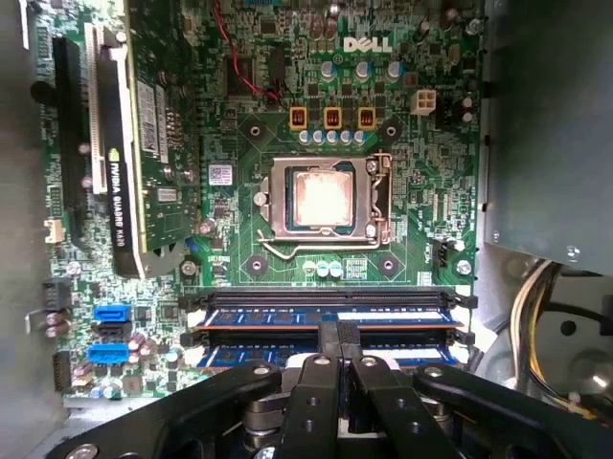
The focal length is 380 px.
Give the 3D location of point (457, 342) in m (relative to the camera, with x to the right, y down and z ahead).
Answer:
(0.082, 0.060, 0.205)

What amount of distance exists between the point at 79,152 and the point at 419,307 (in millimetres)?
204

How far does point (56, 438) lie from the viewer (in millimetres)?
220

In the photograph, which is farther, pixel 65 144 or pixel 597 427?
pixel 65 144

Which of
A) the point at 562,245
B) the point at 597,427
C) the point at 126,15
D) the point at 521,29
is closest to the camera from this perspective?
the point at 597,427

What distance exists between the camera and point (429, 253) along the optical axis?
8.51 inches

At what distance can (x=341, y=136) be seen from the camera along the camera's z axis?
0.661 ft

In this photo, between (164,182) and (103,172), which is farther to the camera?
(103,172)

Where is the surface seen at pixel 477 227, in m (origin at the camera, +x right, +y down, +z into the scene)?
(0.101, -0.004, 0.224)

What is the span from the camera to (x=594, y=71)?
5.43 inches

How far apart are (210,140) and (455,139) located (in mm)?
136

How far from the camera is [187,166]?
18.8cm

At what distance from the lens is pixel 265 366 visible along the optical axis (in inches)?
4.57

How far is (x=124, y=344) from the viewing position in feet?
0.718

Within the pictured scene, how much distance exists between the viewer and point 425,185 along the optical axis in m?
0.212

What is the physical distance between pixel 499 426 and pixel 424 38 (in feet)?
0.626

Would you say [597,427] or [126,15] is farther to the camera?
[126,15]

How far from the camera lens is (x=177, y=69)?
0.585ft

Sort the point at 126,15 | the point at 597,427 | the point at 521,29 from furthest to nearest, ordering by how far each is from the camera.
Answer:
the point at 521,29 → the point at 126,15 → the point at 597,427

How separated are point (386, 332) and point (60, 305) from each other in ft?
0.592

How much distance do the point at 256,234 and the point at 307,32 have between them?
11.4cm

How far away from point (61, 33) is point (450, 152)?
22.2 cm

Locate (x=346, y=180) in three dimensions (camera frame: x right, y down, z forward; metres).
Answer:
(0.021, -0.029, 0.207)
